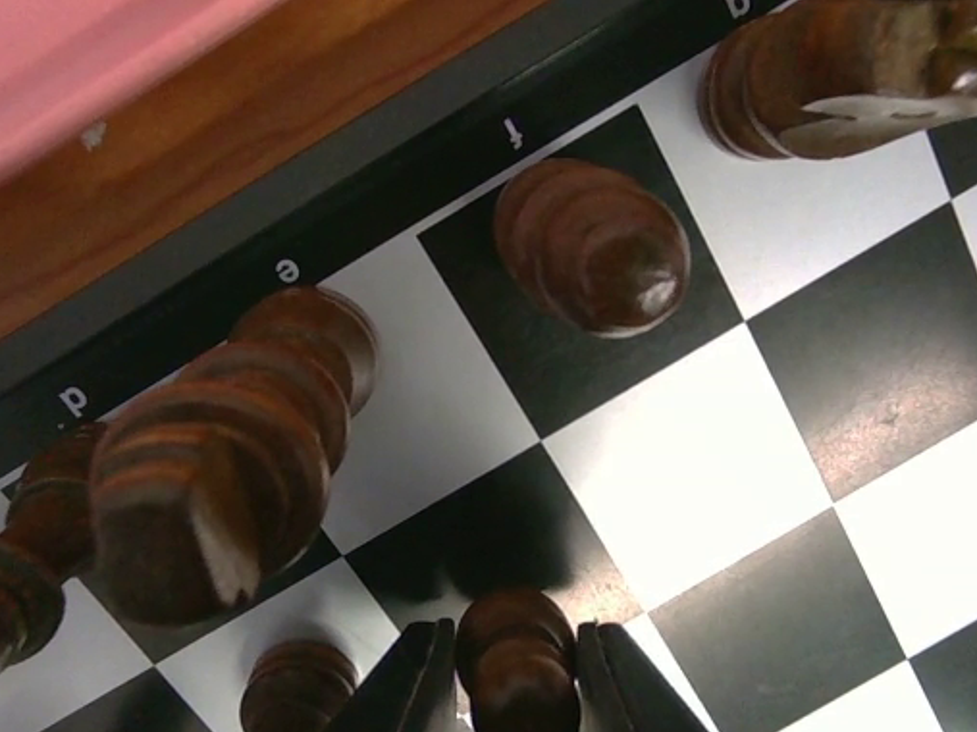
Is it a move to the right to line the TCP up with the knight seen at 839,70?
yes
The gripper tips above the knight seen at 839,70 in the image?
No.
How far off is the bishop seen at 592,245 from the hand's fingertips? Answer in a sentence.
The Euclidean distance from the gripper fingertips to the bishop seen at 592,245 is 6.1 centimeters.
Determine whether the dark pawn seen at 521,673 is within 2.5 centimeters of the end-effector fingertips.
yes
